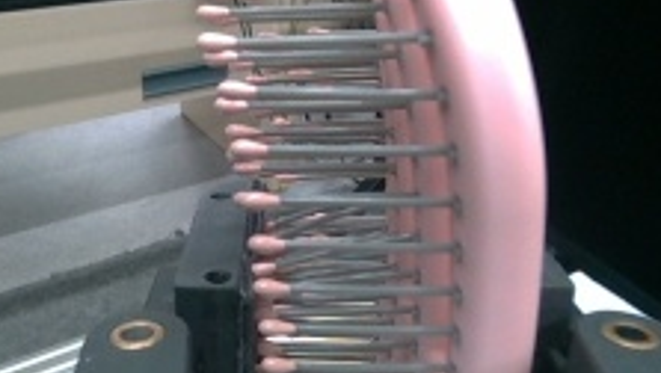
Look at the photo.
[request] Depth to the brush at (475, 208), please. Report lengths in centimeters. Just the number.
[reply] 7.0
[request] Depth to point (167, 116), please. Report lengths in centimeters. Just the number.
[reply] 210.8
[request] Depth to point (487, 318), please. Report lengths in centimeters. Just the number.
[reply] 7.2
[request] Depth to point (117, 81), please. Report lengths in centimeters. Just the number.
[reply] 135.8
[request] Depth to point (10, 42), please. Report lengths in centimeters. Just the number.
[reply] 118.0
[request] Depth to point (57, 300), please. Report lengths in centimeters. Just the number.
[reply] 132.8
